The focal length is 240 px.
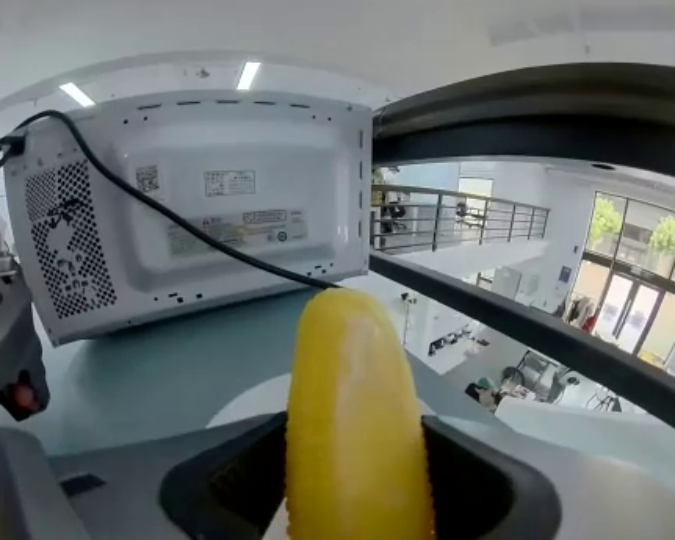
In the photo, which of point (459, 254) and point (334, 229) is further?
point (459, 254)

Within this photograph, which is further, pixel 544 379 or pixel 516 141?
pixel 544 379

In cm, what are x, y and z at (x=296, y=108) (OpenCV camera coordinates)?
(-4.6, -17.4, 23.3)

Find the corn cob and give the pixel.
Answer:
(350, 359)

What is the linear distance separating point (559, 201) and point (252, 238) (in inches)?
292.38

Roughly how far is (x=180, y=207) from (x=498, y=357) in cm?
520.5

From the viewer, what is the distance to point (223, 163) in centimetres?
20.8

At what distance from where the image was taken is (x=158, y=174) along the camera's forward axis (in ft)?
0.599

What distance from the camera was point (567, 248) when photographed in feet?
15.076

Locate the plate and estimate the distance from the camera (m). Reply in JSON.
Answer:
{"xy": [245, 403], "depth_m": 0.139}

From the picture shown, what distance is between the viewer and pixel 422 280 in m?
0.301

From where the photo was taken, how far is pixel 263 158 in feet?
0.740

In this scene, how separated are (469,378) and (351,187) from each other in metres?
4.400

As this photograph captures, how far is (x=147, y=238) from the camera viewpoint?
0.194 m

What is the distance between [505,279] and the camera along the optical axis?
5.939m

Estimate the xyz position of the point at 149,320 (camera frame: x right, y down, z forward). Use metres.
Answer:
(-0.207, 0.050, 0.222)

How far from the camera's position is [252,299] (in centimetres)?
29.2

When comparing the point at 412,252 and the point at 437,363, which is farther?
the point at 437,363

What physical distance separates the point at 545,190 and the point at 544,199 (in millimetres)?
256
